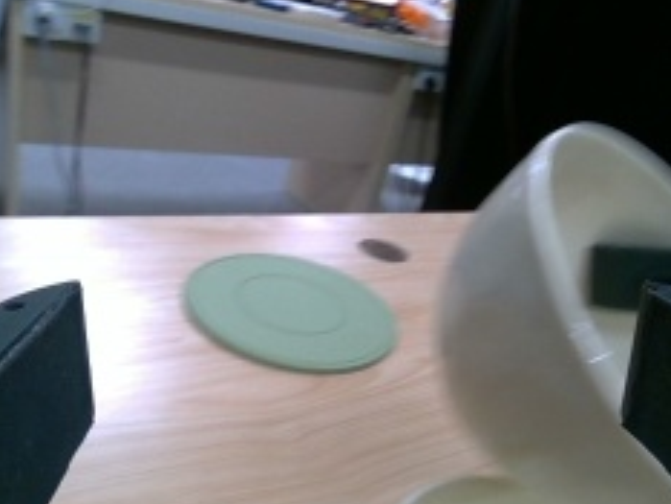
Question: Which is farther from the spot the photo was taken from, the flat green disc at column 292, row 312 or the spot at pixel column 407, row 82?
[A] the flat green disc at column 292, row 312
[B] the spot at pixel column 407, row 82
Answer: B

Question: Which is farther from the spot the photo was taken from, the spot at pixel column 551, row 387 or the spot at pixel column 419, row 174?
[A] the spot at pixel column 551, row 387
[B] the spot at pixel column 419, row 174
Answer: B

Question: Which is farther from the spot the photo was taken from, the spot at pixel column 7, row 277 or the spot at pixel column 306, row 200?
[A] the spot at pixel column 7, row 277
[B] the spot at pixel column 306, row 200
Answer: B

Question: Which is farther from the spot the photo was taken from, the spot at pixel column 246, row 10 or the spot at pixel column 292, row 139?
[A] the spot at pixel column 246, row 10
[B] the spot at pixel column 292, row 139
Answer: B

